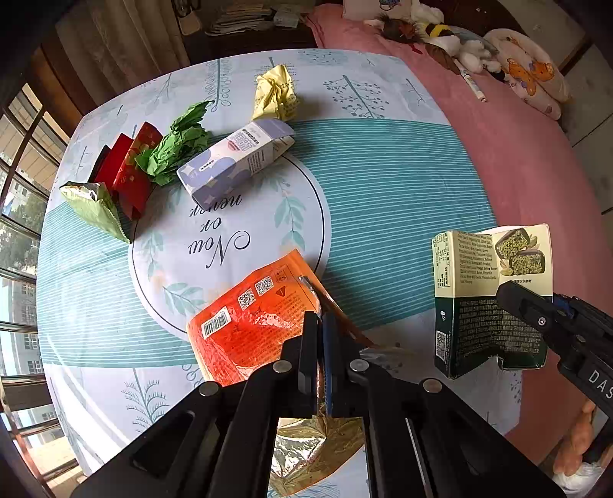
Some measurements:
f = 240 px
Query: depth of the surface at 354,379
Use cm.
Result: ~7.4 centimeters
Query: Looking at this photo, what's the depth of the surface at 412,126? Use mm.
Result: ~268 millimeters
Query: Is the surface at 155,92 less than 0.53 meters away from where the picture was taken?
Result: yes
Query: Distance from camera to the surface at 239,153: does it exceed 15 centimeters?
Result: yes
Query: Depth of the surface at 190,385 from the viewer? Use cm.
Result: ~17.1 centimeters
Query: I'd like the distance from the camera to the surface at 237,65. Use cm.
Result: ~27.1 centimeters
